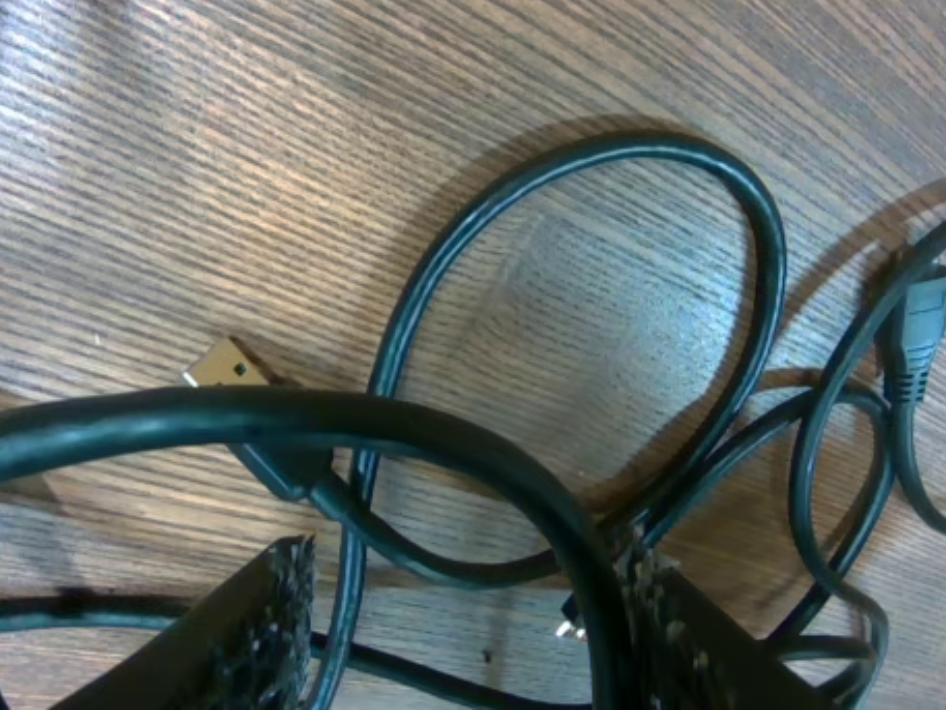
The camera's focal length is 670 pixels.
**Question:** Is the plug located at (911, 336) left or right of the gripper, and by how much? Use mm. Answer in JSON. Count right as positive.
**Answer:** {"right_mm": 115}

**Question:** What forward distance along the gripper's axis separates the fingertips from the plug located at (911, 336)? Use mm. Answer in JSON.
**Answer:** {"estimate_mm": 86}

